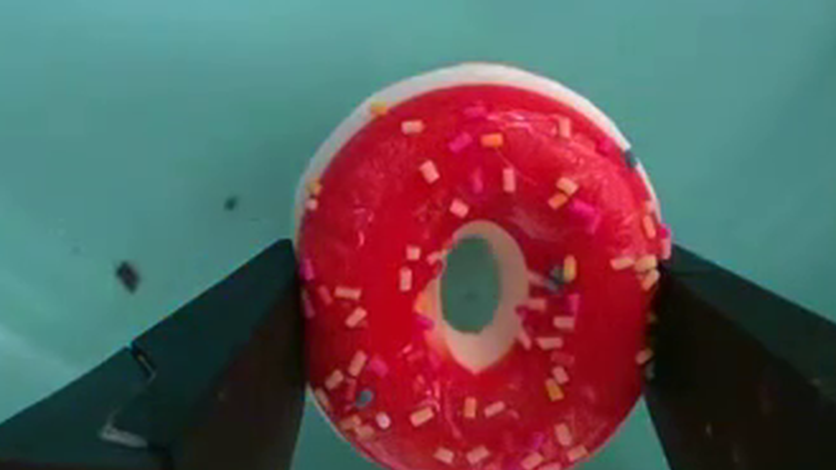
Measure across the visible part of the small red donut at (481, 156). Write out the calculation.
Real size: about 3.9 cm
Edges: (303, 284), (654, 284)
Size in pixels = 654 - 303 = 351 px
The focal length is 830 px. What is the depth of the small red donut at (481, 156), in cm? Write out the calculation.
Distance = focal length * real size / size in pixels = 830 * 3.9 / 351 = 9.2 cm
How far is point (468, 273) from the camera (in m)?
0.102
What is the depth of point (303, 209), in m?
0.095
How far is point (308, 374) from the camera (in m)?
0.094
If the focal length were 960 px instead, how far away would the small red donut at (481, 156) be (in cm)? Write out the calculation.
Distance = focal length * real size / size in pixels = 960 * 3.9 / 351 = 10.7 cm
